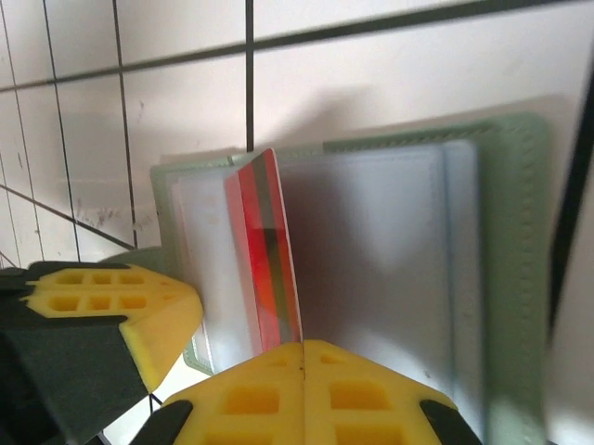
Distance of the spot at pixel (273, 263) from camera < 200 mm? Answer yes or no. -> yes
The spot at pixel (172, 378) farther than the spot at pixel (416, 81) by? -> Depth difference is 123 mm.
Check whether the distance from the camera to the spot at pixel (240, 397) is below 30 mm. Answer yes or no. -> no
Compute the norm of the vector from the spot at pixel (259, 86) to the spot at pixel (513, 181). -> ~86 mm
